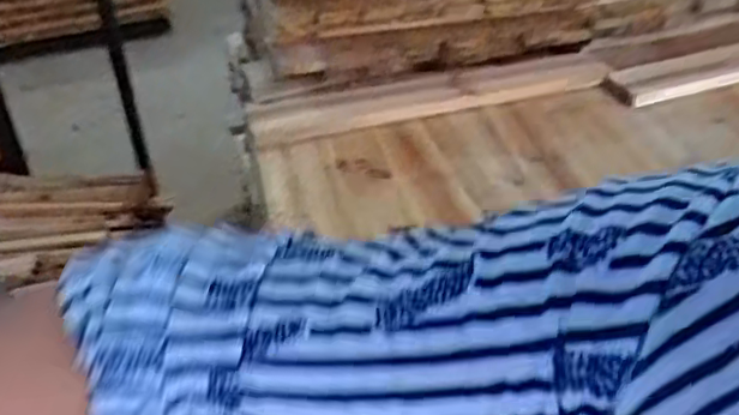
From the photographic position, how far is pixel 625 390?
0.197m

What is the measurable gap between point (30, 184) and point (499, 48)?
1742 mm

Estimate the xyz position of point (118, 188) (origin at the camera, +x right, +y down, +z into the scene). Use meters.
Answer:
(-0.754, -0.056, 2.324)

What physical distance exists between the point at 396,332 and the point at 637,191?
82 millimetres

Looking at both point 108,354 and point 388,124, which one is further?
point 388,124

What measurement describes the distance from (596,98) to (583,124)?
0.115ft

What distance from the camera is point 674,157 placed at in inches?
37.36

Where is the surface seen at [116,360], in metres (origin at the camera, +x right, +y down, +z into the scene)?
(-0.083, 0.050, 0.254)

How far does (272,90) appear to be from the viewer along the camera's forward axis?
42.76 inches

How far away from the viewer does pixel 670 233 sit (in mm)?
203

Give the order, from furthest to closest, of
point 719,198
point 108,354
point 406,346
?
point 108,354
point 406,346
point 719,198

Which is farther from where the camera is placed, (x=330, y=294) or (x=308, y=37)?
(x=308, y=37)

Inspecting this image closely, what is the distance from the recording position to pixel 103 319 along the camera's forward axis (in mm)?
257

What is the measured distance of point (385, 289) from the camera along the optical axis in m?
0.244

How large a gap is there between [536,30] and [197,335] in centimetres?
89.5

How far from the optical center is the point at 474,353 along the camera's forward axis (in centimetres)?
22.2

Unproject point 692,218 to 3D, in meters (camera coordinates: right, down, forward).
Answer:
(0.084, 0.003, 0.202)

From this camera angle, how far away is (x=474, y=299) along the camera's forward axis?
0.225 meters

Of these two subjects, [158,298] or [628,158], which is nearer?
[158,298]

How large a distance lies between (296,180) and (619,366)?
0.680 metres

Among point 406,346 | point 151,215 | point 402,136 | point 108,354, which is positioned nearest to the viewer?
point 406,346

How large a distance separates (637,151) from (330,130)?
37.4cm

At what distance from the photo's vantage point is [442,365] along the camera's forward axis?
0.226 m
